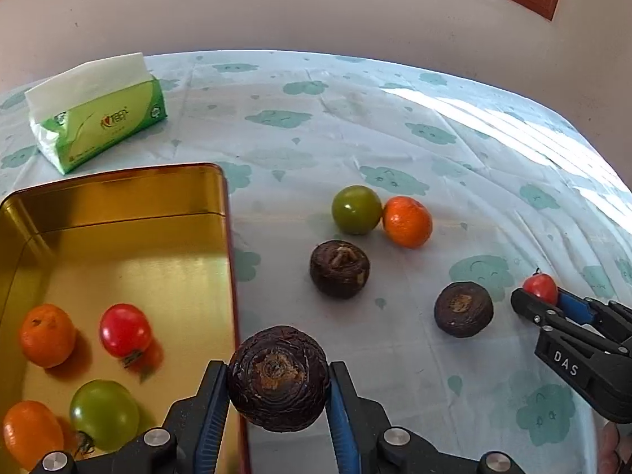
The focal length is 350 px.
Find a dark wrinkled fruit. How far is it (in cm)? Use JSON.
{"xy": [279, 379], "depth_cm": 10.9}
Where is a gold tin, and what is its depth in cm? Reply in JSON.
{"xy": [231, 260], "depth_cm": 17.2}
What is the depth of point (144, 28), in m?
0.593
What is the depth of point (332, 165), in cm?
30.6
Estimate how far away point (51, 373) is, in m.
0.178
